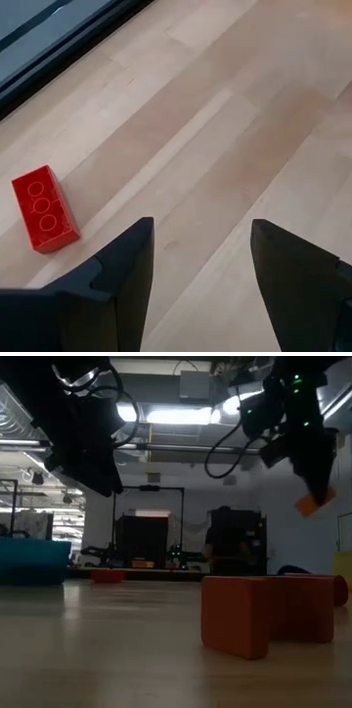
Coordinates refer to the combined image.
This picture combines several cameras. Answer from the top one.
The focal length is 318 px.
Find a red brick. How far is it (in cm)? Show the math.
Location: (45, 208)
Opposite edges: (28, 173), (59, 249)
Size in pixels = sqrt((59 - 28)**2 + (249 - 173)**2) = 82 px
True size ~ 6.7 cm
Depth = focal length * true size / size in pixels = 318 * 6.7 / 82 = 26.0 cm
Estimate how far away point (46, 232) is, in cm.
23.9
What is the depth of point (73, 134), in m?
0.302
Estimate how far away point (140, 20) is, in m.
0.369
